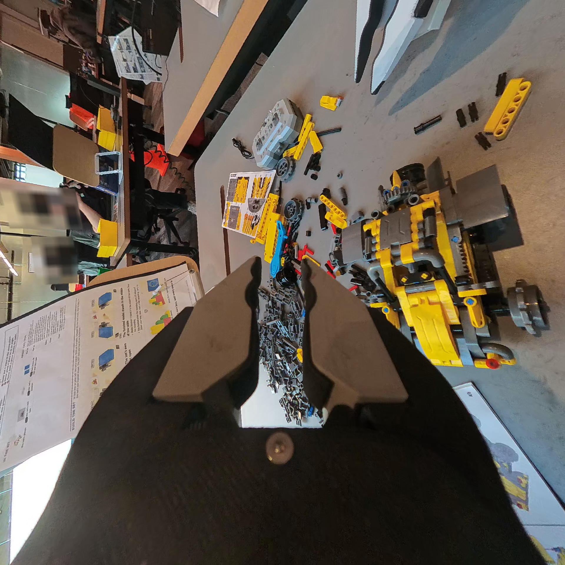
How far from the camera would you say the printed instruction board at column 76, row 351 is?
(A) 279 millimeters
(B) 447 millimeters
(C) 716 millimeters
(B) 447 millimeters
Pick the nearer of the sticker sheet at column 244, row 202 and the spot at pixel column 379, row 236.
(A) the sticker sheet at column 244, row 202
(B) the spot at pixel column 379, row 236
(B) the spot at pixel column 379, row 236
How much farther from the camera is the spot at pixel column 166, row 106 than the black wheel at column 287, row 276?
(A) 161 millimeters
(B) 309 millimeters
(B) 309 millimeters
camera distance: the spot at pixel column 147, row 151 less than the grey counter at column 382, row 153?
(A) Yes
(B) No
(B) No
What distance separates the sticker sheet at column 244, row 202 from the printed instruction board at column 76, row 351?
(A) 437 millimeters
(B) 828 millimeters
(C) 231 millimeters
(A) 437 millimeters
Would you say the spot at pixel column 320, row 234 is behind the spot at pixel column 166, row 196, depth-wise, from the camera's view?
(A) No
(B) Yes
(A) No
How much extra depth does the spot at pixel column 134, row 89 have over the spot at pixel column 299, row 347?
(A) 3944 millimeters
(B) 1861 millimeters
(A) 3944 millimeters
I need the actual distance from the spot at pixel column 379, row 236 to the spot at pixel column 166, row 106, not the on-screen one.
(A) 3553 millimeters
(B) 7536 millimeters
(C) 790 millimeters
(D) 1675 millimeters
(C) 790 millimeters
